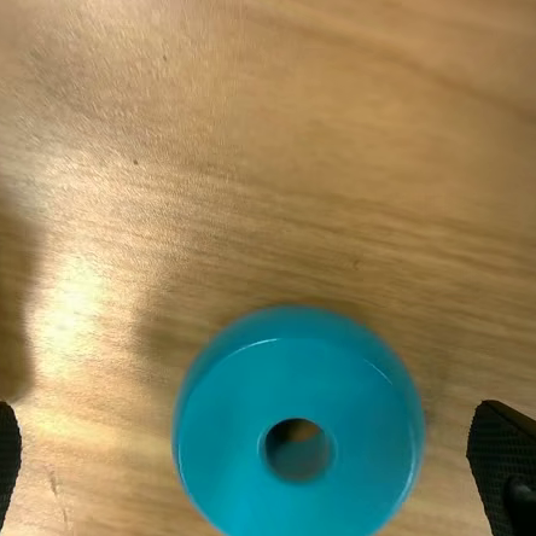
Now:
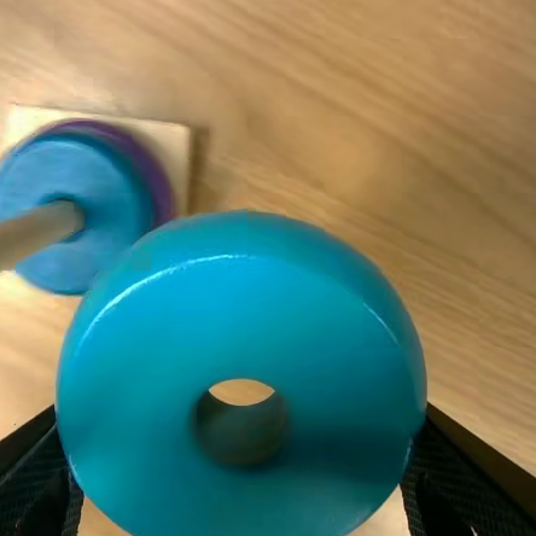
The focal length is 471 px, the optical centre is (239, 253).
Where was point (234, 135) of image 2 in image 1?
[24, 111]
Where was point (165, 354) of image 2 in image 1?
moved
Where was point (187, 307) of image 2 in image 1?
moved
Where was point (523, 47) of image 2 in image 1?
out of view
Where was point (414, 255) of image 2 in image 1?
[430, 255]
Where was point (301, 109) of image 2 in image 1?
[128, 27]
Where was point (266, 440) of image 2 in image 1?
on the gripper
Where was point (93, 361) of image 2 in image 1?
moved
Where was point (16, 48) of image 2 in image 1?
out of view
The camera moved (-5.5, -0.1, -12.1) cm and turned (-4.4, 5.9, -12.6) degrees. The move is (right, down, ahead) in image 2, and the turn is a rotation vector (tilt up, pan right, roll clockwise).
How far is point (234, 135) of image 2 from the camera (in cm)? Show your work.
Match in image 1: (24, 111)
Lens distortion: small
Corrected for the turn = (24, 111) rotated by (4.4, -5.9, 12.6) degrees = (-1, 9)
Disparity in x = -1 - 234 = -235 px
Pixels from centre = -1 - 239 = -240 px
Depth = (focal length · move right - pixels from centre · move ahead) / disparity = (471 · (-5.5) - (-240) · (-12.1)) / (-235) = (-2590.5 - 2904) / (-235) = -5494.5 / (-235) = 23.4 cm
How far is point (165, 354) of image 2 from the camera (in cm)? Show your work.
Match in image 1: it moved, so can't triangulate
Depth ≈ 6.9 cm
